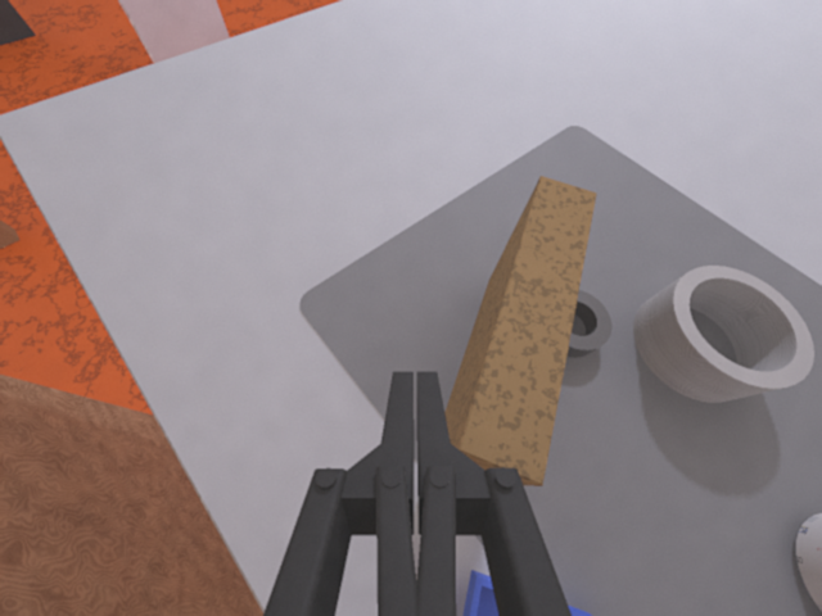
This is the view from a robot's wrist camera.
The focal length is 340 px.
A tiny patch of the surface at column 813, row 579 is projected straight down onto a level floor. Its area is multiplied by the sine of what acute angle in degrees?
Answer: 0
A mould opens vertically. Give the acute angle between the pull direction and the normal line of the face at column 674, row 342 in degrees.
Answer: 90
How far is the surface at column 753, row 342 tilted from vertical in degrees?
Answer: 0
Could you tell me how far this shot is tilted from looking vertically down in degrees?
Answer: 27
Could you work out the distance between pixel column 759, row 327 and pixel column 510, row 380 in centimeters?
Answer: 27.1
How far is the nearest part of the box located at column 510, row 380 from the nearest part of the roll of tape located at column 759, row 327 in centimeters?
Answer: 9.7
